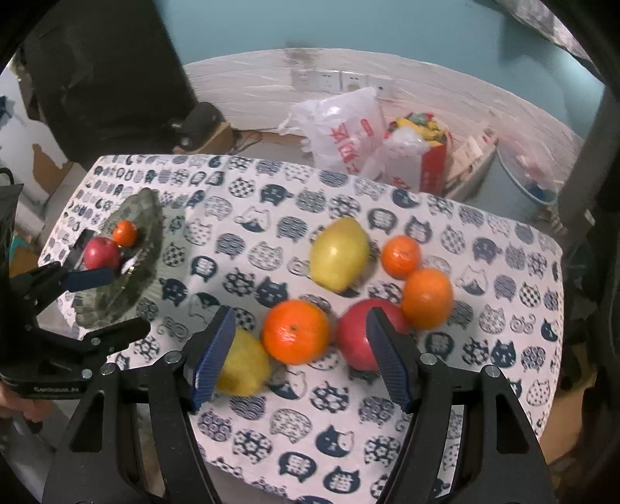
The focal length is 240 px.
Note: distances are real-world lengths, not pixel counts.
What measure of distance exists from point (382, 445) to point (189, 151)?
3.514 ft

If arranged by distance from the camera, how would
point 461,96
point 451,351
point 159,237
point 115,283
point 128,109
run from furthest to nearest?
point 128,109
point 461,96
point 115,283
point 159,237
point 451,351

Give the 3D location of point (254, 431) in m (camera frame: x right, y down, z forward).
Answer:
(-0.049, 0.192, 0.199)

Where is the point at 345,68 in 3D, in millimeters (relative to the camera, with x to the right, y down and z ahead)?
(141, -564, 572)

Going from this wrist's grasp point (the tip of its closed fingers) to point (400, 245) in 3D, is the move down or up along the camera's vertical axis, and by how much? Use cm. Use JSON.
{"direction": "up", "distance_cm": 4.3}

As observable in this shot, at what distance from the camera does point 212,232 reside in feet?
1.035

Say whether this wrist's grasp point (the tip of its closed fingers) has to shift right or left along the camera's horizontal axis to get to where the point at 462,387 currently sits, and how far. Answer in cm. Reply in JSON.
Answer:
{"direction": "right", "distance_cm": 5.6}

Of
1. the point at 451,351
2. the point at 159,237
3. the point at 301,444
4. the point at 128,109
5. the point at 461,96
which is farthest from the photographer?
the point at 128,109

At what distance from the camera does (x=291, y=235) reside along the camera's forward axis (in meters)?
0.309

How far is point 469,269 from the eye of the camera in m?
0.251

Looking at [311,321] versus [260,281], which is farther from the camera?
[260,281]

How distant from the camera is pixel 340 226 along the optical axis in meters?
0.248

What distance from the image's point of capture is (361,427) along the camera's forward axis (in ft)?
0.640

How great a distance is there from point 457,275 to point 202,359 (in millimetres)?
295

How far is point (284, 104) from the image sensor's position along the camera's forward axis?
0.780m

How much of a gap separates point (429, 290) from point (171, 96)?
109.4 centimetres

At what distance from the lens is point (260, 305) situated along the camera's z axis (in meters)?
0.277

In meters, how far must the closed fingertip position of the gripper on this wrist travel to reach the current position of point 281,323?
0.092

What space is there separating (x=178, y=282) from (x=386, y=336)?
27.8 cm

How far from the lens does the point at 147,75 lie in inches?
23.02

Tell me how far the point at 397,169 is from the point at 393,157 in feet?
0.135

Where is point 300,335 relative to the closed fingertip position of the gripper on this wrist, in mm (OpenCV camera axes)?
(0, 39, 77)

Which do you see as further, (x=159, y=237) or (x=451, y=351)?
(x=159, y=237)

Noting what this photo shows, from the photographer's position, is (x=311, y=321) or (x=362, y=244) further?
(x=362, y=244)

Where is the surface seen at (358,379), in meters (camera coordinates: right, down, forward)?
(0.064, 0.138, 0.226)

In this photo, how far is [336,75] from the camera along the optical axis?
1.988 feet

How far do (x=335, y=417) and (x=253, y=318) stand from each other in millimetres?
148
